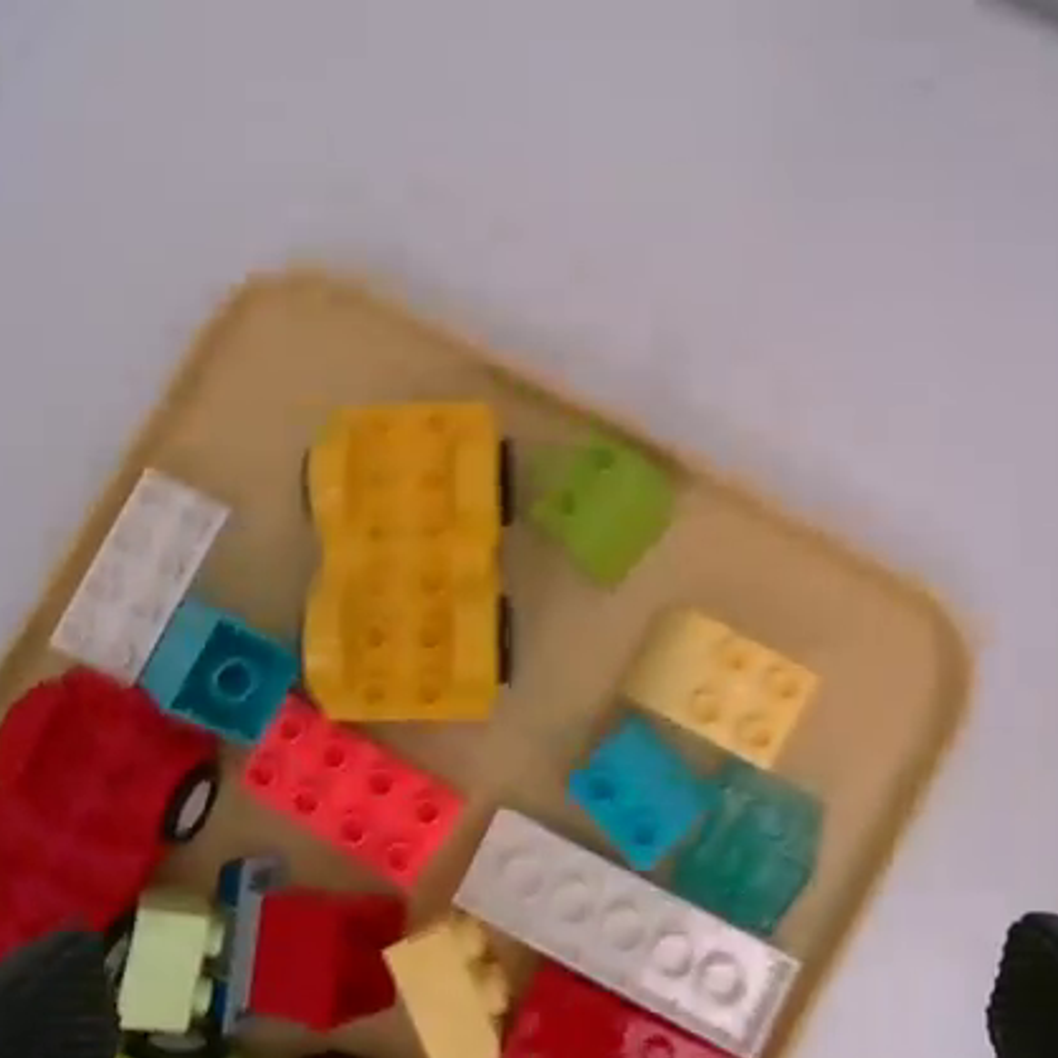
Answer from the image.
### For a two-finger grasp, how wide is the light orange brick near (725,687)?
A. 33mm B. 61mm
A

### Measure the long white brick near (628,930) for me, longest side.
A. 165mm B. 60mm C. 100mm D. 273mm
C

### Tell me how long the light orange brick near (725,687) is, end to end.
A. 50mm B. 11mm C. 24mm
A

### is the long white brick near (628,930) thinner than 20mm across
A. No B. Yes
A

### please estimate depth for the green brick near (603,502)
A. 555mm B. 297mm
B

